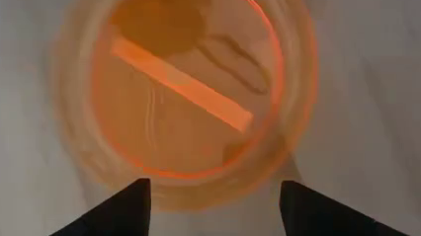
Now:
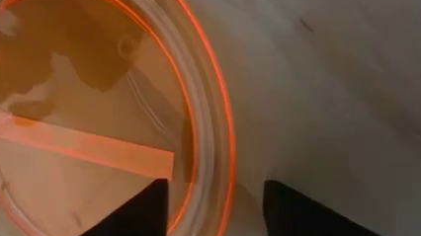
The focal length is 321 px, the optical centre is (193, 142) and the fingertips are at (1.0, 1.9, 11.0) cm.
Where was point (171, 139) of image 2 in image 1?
[256, 106]
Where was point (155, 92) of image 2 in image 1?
[259, 73]
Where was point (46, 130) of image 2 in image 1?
[160, 65]
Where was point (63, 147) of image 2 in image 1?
[171, 82]
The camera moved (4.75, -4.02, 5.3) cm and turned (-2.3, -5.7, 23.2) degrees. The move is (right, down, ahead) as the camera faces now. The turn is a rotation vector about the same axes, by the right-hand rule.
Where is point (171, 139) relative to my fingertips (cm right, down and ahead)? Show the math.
Match in image 1: (256, 106)
Lens distortion: small
With the camera's turn undone = (256, 106) rotated by (2.3, 5.7, -23.2) degrees = (267, 63)
Parallax in x = 267 - 171 = 96 px
Pixels from centre = 267 - 193 = 74 px
Depth = (focal length * move right - pixels from centre * move ahead) / parallax = (321 * 4.75 - 74 * 5.3) / 96 = (1524.75 - 392.2) / 96 = 1132.55 / 96 = 11.8 cm
Right of the camera = (x - centre x) * depth / focal length = (171 - 193) * 11.8 / 321 = -0.8 cm
Down from the camera = (y - centre y) * depth / focal length = (139 - 142) * 11.8 / 321 = -0.1 cm
From the fingertips = (right, down, depth) - fingertips = (-0.8, -0.1, 11.8) - (1.0, 1.9, 11.0) = (-1.8, -2.0, 0.8) cm
Is that point where the fingertips would close? maybe
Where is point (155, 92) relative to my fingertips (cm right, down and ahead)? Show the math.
Match in image 1: (259, 73)
Lens distortion: small
With the camera's turn undone = (259, 73) rotated by (2.3, 5.7, -23.2) degrees = (257, 30)
Parallax in x = 257 - 155 = 102 px
Pixels from centre = 257 - 193 = 64 px
Depth = (focal length * move right - pixels from centre * move ahead) / parallax = (321 * 4.75 - 64 * 5.3) / 102 = (1524.75 - 339.2) / 102 = 1185.55 / 102 = 11.6 cm
Right of the camera = (x - centre x) * depth / focal length = (155 - 193) * 11.6 / 321 = -1.4 cm
Down from the camera = (y - centre y) * depth / focal length = (92 - 142) * 11.6 / 321 = -1.8 cm
From the fingertips = (right, down, depth) - fingertips = (-1.4, -1.8, 11.6) - (1.0, 1.9, 11.0) = (-2.4, -3.7, 0.6) cm
Is that point where the fingertips would close? no
